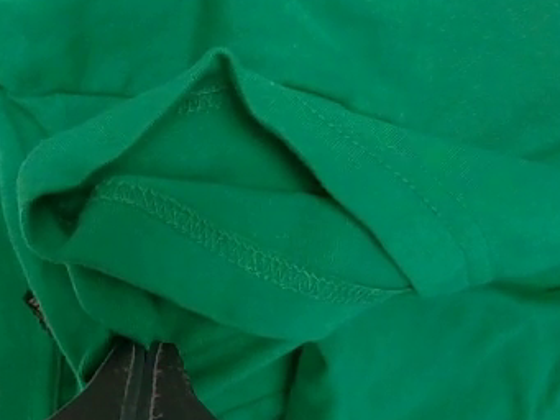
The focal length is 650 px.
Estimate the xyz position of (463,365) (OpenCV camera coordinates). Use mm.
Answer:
(65, 56, 238)

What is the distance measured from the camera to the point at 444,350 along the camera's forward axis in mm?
234

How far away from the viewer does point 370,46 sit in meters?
0.201

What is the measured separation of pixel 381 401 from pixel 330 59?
11.6 centimetres

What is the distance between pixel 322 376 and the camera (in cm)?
21.5

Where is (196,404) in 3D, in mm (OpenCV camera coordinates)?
(-13, 31, 99)

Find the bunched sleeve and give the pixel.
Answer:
(283,228)

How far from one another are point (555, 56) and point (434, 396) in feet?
0.387

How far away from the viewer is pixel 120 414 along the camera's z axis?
9.3 cm

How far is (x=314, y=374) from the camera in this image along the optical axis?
0.216 metres

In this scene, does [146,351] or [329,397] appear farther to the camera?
[329,397]

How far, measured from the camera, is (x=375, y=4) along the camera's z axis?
20.1cm

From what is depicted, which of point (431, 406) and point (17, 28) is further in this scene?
point (431, 406)

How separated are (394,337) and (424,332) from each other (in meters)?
0.012

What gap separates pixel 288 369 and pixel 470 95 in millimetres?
104

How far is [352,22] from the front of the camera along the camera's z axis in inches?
7.83

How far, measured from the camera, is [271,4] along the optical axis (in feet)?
0.619

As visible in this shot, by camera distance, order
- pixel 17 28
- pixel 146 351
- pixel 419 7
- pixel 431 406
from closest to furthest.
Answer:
pixel 146 351 < pixel 17 28 < pixel 419 7 < pixel 431 406
